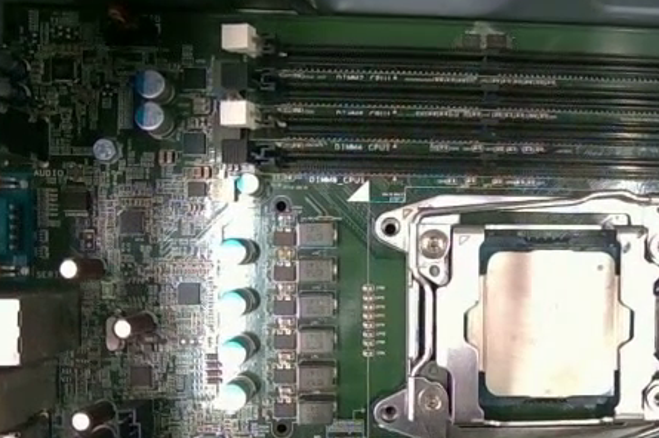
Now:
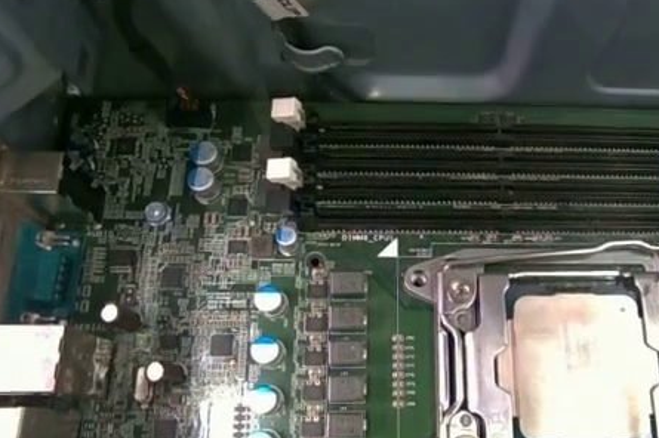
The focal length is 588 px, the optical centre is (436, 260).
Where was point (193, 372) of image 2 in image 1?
[162, 320]
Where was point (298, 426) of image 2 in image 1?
[270, 373]
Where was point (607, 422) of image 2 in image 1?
[572, 377]
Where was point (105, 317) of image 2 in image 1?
[65, 273]
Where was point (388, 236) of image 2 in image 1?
[359, 178]
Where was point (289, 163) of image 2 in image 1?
[245, 106]
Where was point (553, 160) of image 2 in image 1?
[543, 95]
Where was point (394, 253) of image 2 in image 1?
[365, 198]
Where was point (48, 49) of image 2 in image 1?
out of view
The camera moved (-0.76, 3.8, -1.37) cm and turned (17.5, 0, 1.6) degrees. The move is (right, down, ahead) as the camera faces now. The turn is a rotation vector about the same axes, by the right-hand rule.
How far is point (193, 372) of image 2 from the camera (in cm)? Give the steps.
Match in image 1: (162, 320)
Lens distortion: small
Without the rotation = (162, 320) rotated by (-17.5, 0, -1.6) degrees = (143, 522)
Disparity in y = 522 − 372 = 150 px
Pixels from centre = 522 − 260 = 262 px
Depth = (focal length × move down − pixels from centre × move ahead) ÷ disparity = (588 × 3.8 − 262 × (-1.37)) ÷ 150 = (2234.4 − (-358.94)) ÷ 150 = 2593.34 ÷ 150 = 17.3 cm
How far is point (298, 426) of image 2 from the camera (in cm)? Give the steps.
Match in image 1: (270, 373)
Lens distortion: small
Without the rotation = (270, 373) rotated by (-17.5, 0, -1.6) degrees = (257, 583)
Disparity in y = 583 − 426 = 157 px
Pixels from centre = 583 − 260 = 323 px
Depth = (focal length × move down − pixels from centre × move ahead) ÷ disparity = (588 × 3.8 − 323 × (-1.37)) ÷ 157 = (2234.4 − (-442.51)) ÷ 157 = 2676.91 ÷ 157 = 17.1 cm
